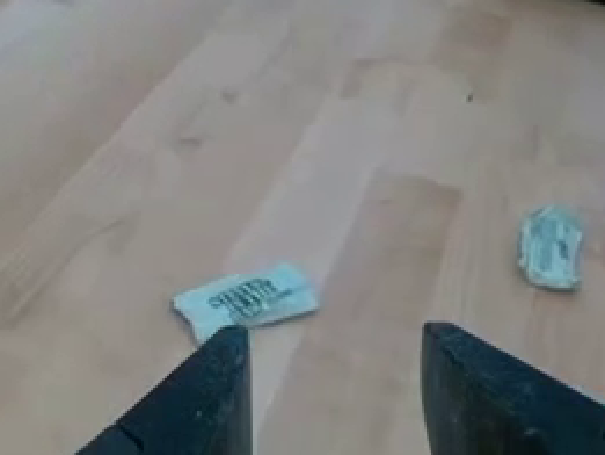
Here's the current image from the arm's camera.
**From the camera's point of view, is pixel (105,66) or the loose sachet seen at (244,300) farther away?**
pixel (105,66)

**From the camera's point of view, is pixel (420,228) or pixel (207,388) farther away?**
pixel (420,228)

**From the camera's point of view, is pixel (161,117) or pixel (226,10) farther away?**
pixel (226,10)

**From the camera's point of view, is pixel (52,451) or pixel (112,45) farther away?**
pixel (112,45)

